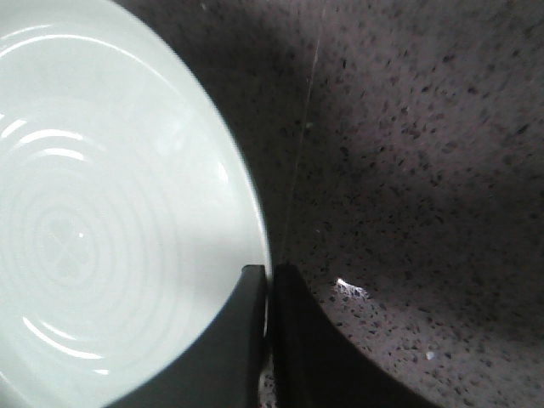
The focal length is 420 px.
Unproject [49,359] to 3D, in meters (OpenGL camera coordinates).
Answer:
(-0.089, -0.068, -0.170)

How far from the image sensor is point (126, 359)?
15.7cm

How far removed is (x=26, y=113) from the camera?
15.5 centimetres

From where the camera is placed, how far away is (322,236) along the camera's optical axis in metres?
0.176

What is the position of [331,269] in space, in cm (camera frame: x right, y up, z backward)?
(2.6, -3.3, -17.6)

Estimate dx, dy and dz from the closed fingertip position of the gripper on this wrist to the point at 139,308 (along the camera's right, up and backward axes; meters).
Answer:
(-0.047, -0.012, -0.029)

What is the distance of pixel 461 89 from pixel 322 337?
115 mm

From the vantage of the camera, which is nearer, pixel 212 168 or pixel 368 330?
pixel 212 168

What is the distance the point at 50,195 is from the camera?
0.158m

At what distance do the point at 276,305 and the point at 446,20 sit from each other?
12.2cm

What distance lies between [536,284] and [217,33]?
160 millimetres

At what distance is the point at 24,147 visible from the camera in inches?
6.26

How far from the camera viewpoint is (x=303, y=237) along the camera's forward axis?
17.8 cm

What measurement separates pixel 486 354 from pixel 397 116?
0.095m

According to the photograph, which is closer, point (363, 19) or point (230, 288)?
point (230, 288)

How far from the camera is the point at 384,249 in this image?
168 mm

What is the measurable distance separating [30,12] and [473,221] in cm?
17.2

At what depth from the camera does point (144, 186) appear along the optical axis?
0.459 ft

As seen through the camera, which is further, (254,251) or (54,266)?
(54,266)

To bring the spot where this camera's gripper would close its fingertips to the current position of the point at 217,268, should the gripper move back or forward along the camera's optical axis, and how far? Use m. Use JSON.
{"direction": "forward", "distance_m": 0.020}

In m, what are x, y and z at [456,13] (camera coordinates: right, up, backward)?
(0.067, 0.064, -0.152)

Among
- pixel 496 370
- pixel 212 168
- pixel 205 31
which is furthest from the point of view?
pixel 205 31

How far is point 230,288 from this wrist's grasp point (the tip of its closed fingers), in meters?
0.025

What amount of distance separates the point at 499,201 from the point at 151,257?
0.411 ft

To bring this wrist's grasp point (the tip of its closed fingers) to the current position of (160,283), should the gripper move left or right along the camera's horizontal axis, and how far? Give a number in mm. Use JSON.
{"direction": "left", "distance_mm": 38}

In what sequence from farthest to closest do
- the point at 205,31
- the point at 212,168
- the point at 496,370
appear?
the point at 205,31
the point at 496,370
the point at 212,168

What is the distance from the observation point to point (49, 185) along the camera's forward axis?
15.8cm
